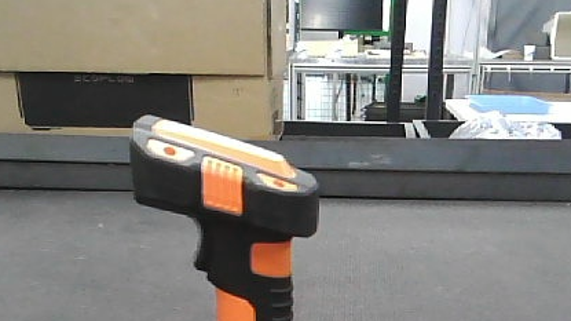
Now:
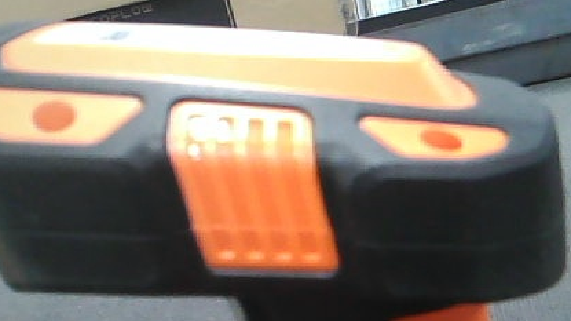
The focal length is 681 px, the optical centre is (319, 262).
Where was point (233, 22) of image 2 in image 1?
[191, 105]
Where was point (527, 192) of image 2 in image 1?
[304, 207]
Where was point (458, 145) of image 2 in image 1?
[283, 186]
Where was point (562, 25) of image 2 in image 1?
[415, 164]
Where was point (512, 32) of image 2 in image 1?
[383, 161]
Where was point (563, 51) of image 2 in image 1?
[413, 181]
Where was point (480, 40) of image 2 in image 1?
[361, 160]
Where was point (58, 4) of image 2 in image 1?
[64, 60]
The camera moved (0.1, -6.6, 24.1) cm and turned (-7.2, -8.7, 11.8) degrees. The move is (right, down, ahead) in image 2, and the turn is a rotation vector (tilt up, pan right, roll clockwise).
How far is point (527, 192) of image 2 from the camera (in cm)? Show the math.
Match in image 1: (304, 207)
Lens distortion: small
Corrected for the turn = (304, 207) rotated by (7.2, 8.7, -11.8) degrees = (388, 113)
Disparity in x = 388 - 527 = -139 px
Pixels from centre = 388 - 319 = 69 px
Depth = (focal length × move right - pixels from centre × move ahead) / disparity = (681 × 0.1 - 69 × 24.1) / (-139) = (68.1 - 1662.9) / (-139) = -1594.8 / (-139) = 11.5 cm
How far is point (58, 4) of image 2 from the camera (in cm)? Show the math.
Match in image 1: (64, 60)
Lens distortion: small
Corrected for the turn = (64, 60) rotated by (7.2, 8.7, -11.8) degrees = (124, 22)
Disparity in x = 124 - 58 = 66 px
Pixels from centre = 124 - 319 = -195 px
Depth = (focal length × move right - pixels from centre × move ahead) / disparity = (681 × 0.1 - (-195) × 24.1) / 66 = (68.1 - (-4699.5)) / 66 = 4767.6 / 66 = 72.2 cm
